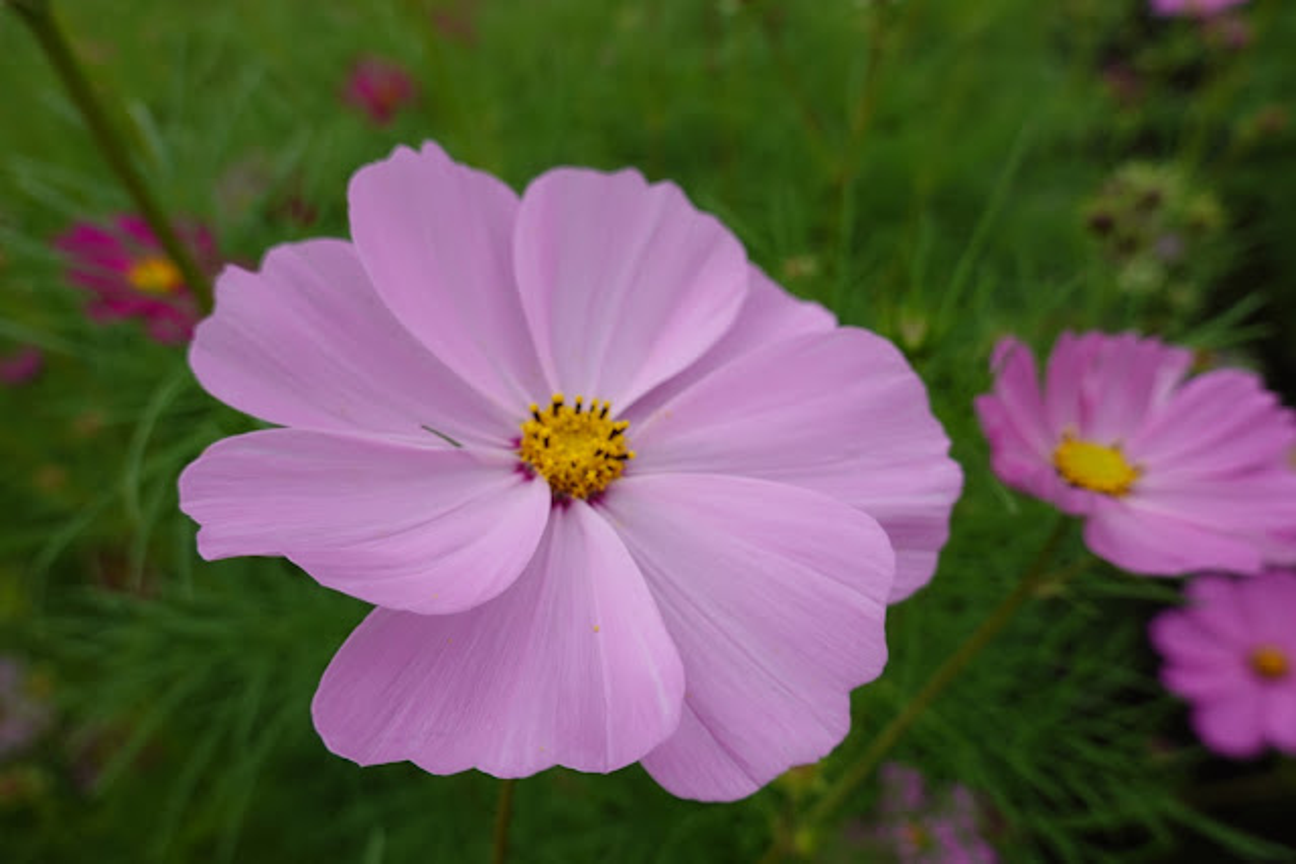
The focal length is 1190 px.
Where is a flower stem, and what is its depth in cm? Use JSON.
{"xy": [940, 682], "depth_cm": 15.2}
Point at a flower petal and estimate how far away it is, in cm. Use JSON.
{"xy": [516, 672], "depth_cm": 11.6}
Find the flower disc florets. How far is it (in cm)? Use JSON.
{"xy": [574, 447], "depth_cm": 13.9}
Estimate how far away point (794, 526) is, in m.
0.13
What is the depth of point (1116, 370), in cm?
16.7
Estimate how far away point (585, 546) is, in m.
0.13
